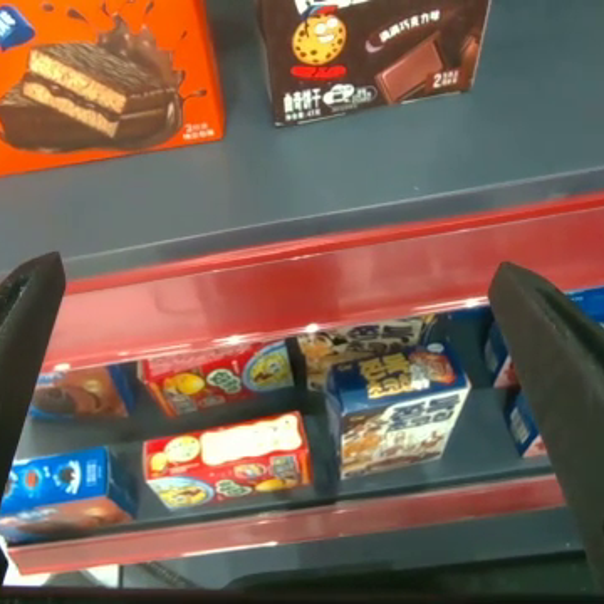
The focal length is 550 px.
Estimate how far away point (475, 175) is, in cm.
21.9
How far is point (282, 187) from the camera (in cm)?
22.9
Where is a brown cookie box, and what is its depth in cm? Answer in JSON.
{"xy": [376, 57], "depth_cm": 22.4}
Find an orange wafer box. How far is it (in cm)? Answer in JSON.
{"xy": [15, 84], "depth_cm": 21.9}
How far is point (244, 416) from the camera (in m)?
0.618
